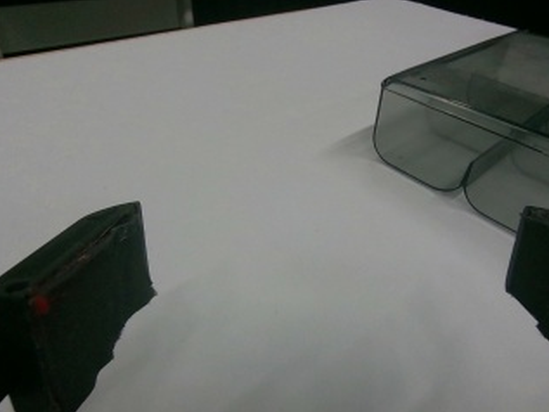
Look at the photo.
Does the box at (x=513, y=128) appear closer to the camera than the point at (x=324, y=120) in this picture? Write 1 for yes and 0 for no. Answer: 1
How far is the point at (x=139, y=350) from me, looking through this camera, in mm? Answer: 131 millimetres
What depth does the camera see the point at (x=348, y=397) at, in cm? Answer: 12.0 centimetres
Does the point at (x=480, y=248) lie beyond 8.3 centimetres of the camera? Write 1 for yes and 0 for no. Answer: 1
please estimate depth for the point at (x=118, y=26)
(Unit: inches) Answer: 61.8 inches
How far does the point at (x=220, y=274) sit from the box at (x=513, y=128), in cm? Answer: 14.4 centimetres
